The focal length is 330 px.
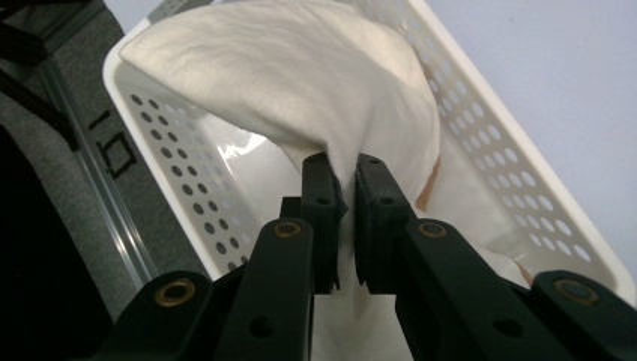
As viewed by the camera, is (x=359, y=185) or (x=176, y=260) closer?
(x=359, y=185)

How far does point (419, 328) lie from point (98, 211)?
47.07 inches

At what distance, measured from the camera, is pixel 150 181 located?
98.6 cm

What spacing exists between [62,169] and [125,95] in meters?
1.118

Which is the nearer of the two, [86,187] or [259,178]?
[259,178]

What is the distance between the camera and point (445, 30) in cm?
15.4

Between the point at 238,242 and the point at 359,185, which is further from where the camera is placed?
the point at 238,242

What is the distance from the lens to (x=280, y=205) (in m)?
0.248

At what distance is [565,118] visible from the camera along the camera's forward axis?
0.208 metres

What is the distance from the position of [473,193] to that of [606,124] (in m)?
0.090

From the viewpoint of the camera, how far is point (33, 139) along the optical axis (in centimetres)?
109.0

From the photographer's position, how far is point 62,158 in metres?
1.062

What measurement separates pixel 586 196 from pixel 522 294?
0.626 feet

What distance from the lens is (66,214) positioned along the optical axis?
105.2 centimetres

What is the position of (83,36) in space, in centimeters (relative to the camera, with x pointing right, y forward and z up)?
(-76.7, 105.8, 47.0)

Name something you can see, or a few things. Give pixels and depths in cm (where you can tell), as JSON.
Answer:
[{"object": "basket", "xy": [519, 187], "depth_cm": 17.5}, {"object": "white cloth", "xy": [301, 74]}]

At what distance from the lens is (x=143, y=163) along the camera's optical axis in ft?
3.259

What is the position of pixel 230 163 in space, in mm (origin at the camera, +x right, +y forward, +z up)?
(-68, 258, 13)
